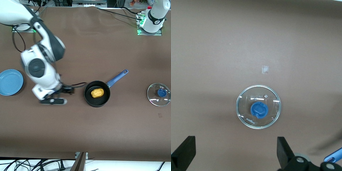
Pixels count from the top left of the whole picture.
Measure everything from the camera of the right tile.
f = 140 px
1. Would a move to the left bring the gripper in line with the lid at column 258, row 111? Return a boolean.
false
2. find the forward offset of the lid at column 258, row 111 from the fingertips along the gripper's axis
(in cm) Reply in plain English.
The gripper's remaining advance to be level with the lid at column 258, row 111 is 31.0 centimeters.
